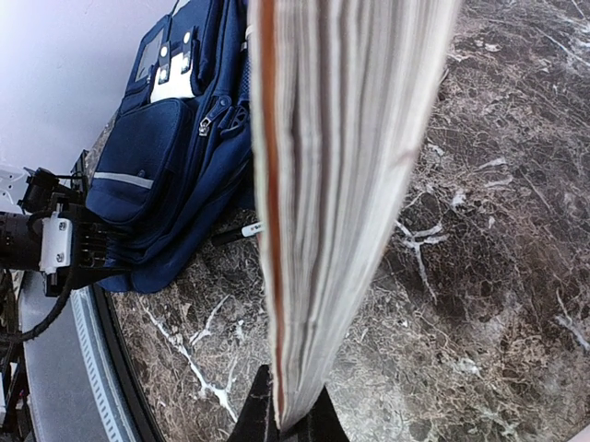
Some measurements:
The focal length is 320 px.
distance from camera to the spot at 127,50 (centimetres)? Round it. 63 centimetres.
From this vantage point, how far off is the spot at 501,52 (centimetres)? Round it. 22 centimetres.
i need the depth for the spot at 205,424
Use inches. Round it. 10 inches.
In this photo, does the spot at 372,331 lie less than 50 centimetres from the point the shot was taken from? Yep.
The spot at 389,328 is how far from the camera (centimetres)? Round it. 21 centimetres.
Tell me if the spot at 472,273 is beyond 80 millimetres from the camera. Yep.
